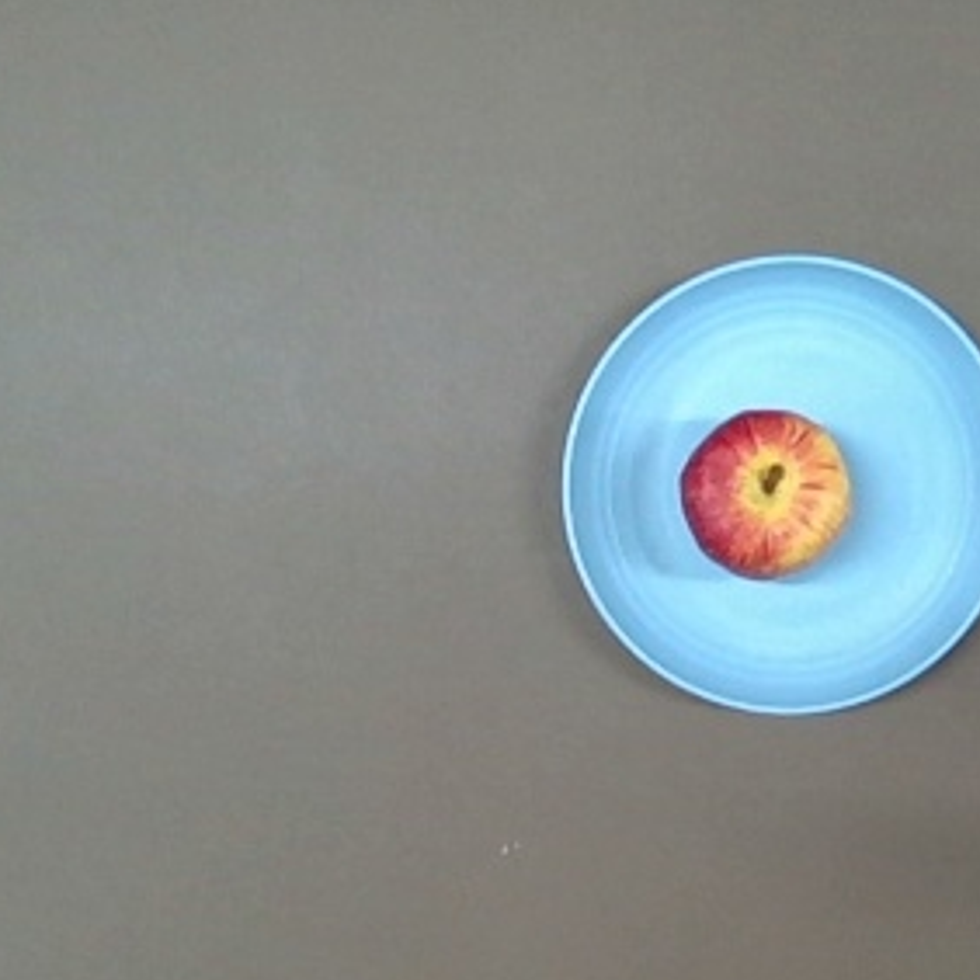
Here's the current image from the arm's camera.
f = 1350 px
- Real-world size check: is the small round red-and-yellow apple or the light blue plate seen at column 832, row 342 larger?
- the light blue plate
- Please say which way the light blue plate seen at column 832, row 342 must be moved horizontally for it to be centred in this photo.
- left
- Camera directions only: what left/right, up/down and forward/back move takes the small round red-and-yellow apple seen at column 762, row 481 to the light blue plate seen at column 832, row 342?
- right 34 millimeters; up 68 millimeters; forward 47 millimeters
